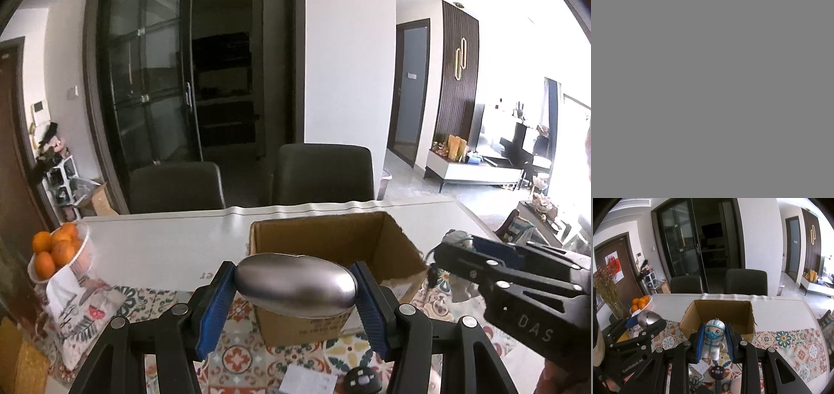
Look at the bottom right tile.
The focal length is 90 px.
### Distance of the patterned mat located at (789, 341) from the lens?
0.30 meters

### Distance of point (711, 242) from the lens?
2.75 meters

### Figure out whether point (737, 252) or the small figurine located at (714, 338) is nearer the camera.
the small figurine located at (714, 338)

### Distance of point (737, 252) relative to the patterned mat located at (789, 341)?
1.44 meters

